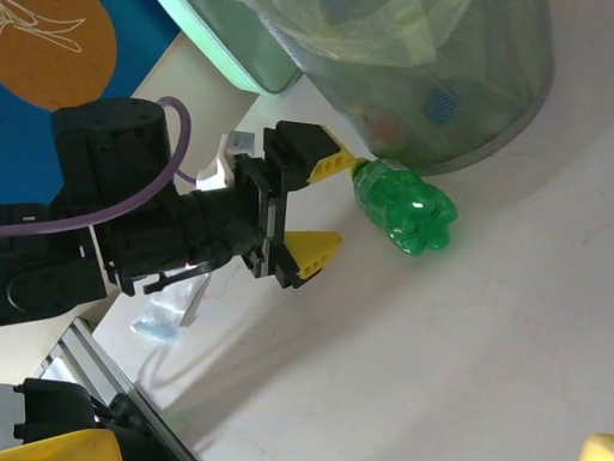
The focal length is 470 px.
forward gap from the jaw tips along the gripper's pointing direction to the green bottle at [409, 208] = 315 mm.
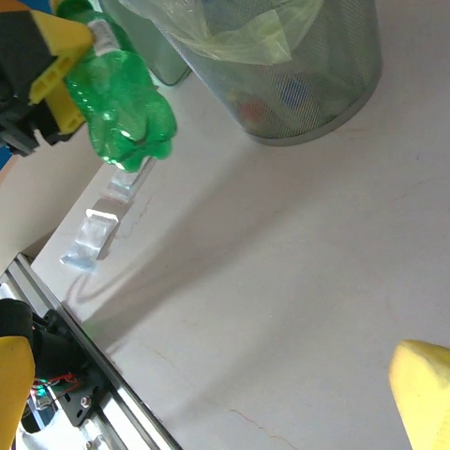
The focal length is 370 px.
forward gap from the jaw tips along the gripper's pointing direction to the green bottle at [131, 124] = 192 mm.
